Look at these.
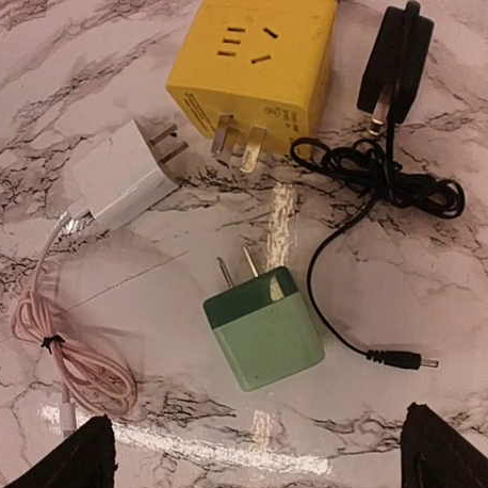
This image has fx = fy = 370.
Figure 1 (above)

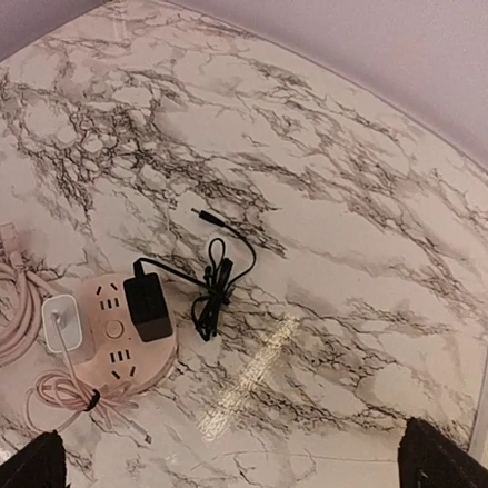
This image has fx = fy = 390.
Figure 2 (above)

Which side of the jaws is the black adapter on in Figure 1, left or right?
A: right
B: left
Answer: A
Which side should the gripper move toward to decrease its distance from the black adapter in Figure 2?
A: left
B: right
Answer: A
